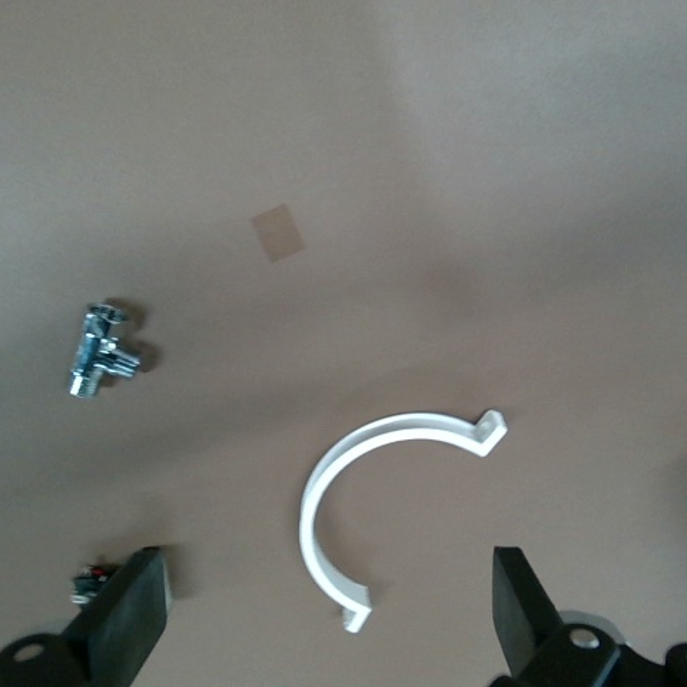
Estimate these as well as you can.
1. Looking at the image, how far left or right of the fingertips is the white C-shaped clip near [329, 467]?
Seen from the wrist camera, the white C-shaped clip near [329, 467] is offset from the fingertips by 0.6 inches to the left.
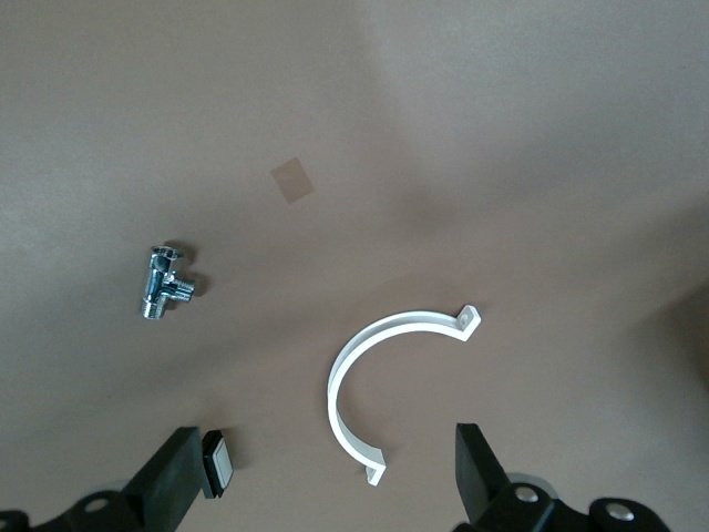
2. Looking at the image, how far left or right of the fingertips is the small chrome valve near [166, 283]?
Seen from the wrist camera, the small chrome valve near [166, 283] is offset from the fingertips by 5.6 inches to the left.
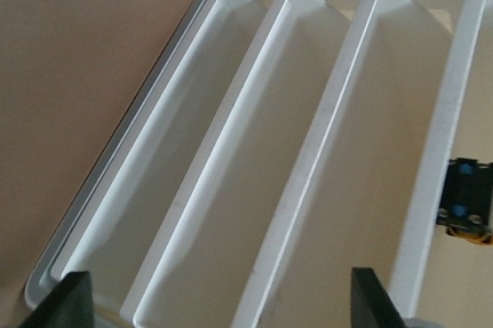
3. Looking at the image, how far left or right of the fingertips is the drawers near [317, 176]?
Seen from the wrist camera, the drawers near [317, 176] is offset from the fingertips by 1.8 inches to the right.
